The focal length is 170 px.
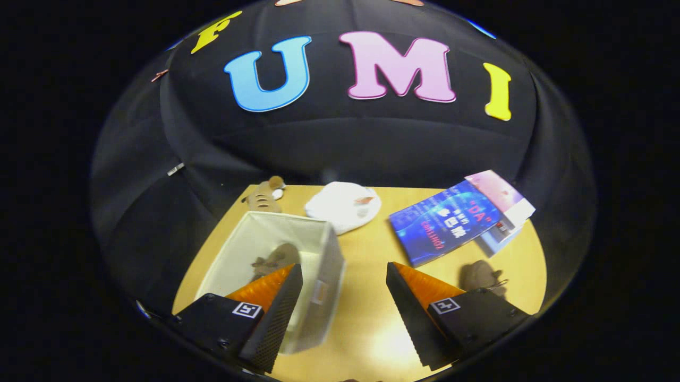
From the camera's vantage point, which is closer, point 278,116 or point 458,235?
point 458,235

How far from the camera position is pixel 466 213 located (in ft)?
1.154

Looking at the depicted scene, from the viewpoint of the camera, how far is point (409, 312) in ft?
0.260

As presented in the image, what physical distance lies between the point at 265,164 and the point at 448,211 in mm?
695

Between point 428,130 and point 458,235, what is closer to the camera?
point 458,235

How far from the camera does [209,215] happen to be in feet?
2.551

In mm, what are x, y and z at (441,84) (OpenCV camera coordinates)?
(309, -417, 369)

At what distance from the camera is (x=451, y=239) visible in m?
0.326

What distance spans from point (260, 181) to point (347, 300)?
0.684 metres

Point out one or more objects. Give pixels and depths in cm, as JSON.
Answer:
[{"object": "plush toy", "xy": [264, 195], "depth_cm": 55.3}, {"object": "white cloth", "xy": [342, 206], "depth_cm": 38.9}]

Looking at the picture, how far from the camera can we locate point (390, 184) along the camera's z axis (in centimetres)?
67.2

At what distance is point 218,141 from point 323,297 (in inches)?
31.71

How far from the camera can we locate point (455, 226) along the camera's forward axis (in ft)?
1.126

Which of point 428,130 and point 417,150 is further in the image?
point 417,150

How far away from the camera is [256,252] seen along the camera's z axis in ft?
1.142

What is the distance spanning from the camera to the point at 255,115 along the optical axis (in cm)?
51.4

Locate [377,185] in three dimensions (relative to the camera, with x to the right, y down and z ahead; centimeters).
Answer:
(13.5, -5.5, 68.1)

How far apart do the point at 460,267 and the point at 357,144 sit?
0.530 metres
